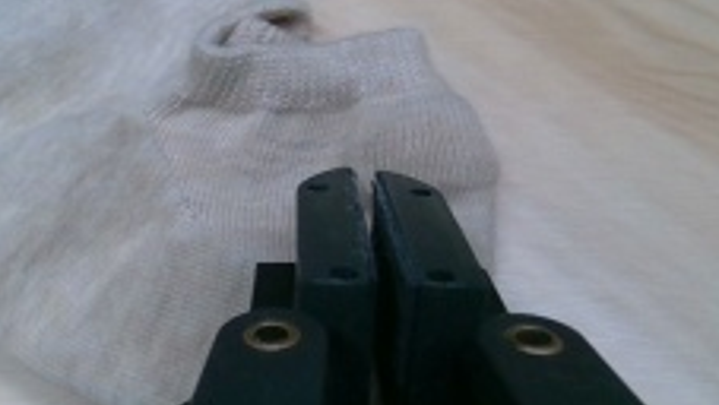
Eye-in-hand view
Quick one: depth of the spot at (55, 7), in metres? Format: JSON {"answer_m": 0.119}
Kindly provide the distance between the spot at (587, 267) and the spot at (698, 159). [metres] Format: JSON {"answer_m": 0.030}
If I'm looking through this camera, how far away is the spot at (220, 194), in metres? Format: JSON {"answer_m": 0.100}
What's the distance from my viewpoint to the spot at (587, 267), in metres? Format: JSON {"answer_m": 0.115}
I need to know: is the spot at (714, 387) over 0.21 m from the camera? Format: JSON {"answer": false}
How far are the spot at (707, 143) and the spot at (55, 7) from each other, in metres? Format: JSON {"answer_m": 0.119}
